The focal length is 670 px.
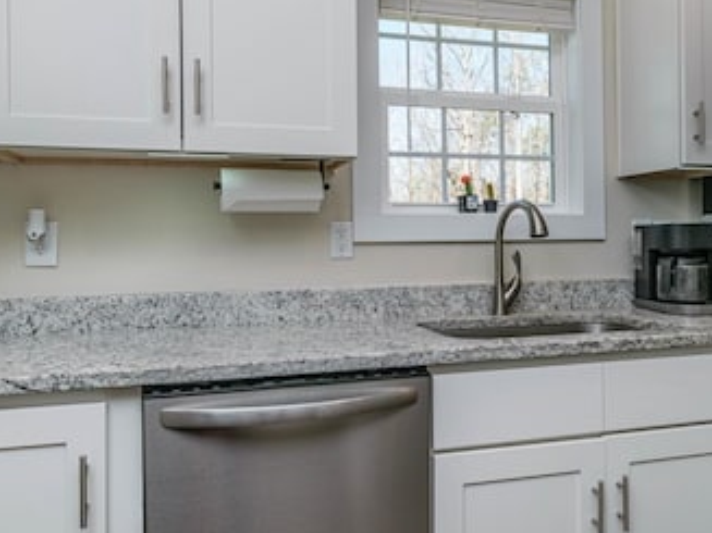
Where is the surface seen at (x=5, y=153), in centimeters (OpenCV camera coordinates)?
(-85, -28, 165)

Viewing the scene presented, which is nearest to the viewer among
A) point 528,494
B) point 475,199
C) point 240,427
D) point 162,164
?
point 240,427

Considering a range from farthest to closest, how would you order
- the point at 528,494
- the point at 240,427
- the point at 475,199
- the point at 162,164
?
the point at 475,199
the point at 162,164
the point at 528,494
the point at 240,427

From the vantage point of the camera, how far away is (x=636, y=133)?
7.31ft

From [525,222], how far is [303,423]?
119 cm

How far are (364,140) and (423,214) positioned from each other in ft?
1.00

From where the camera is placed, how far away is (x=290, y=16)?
1639 mm

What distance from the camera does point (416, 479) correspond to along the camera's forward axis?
57.2 inches

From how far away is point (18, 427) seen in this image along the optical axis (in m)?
1.27

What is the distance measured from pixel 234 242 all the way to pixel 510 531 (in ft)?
3.50

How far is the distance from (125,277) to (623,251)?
165 cm

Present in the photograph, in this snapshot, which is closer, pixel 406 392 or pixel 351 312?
pixel 406 392

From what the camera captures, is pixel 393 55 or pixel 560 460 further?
pixel 393 55

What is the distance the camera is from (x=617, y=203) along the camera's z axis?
233 cm

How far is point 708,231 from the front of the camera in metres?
2.01

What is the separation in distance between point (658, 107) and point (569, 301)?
0.69 metres

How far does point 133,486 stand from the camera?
1339mm

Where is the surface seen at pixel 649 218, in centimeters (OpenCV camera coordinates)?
(105, -17, 236)

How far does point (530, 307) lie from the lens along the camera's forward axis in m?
2.20

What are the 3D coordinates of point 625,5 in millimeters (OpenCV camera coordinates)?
(920, -889, 2239)

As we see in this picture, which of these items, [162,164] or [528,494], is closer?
[528,494]

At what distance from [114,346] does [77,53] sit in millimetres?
671

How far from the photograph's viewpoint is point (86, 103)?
60.4 inches
